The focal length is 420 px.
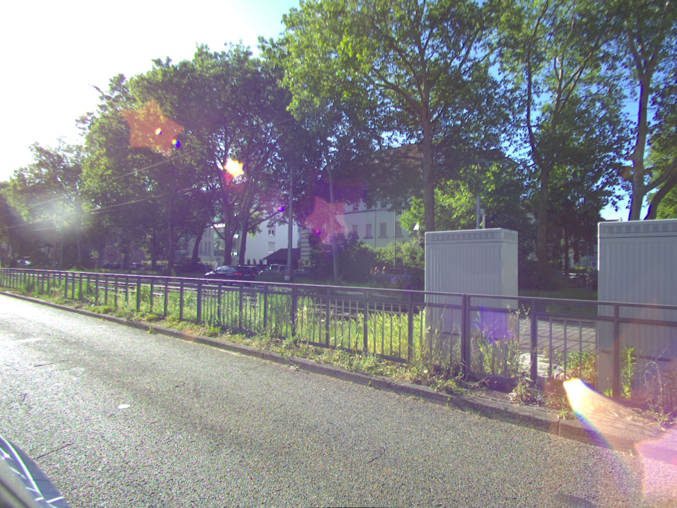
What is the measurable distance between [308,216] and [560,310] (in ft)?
117

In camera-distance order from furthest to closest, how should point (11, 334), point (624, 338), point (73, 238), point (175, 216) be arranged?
point (73, 238) → point (175, 216) → point (11, 334) → point (624, 338)

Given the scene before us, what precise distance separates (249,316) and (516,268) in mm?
5419

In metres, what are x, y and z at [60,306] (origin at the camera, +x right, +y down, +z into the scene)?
(-8.28, 1.52, 13.00)

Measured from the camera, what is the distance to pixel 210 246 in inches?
3058

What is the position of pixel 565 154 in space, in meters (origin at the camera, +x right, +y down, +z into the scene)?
(12.47, -5.28, 22.57)

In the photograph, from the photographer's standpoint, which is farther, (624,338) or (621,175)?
(621,175)

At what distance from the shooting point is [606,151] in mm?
22048

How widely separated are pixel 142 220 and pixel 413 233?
3234 cm

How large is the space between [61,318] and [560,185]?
29676mm

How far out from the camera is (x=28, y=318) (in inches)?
436

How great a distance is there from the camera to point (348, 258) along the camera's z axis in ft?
101

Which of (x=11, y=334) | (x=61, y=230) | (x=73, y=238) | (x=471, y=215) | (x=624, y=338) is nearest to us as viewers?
(x=624, y=338)

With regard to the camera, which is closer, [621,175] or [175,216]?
[621,175]

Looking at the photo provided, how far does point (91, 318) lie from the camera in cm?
1073

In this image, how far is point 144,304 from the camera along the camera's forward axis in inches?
475

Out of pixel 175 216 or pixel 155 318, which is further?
pixel 175 216

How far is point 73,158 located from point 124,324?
220 ft

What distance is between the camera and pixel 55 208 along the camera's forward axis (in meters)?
72.1

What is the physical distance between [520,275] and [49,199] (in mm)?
76980

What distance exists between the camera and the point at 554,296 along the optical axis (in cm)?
389

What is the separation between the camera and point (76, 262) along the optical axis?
73.3 metres

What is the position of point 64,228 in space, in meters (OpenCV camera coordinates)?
(-45.09, -4.08, 71.87)
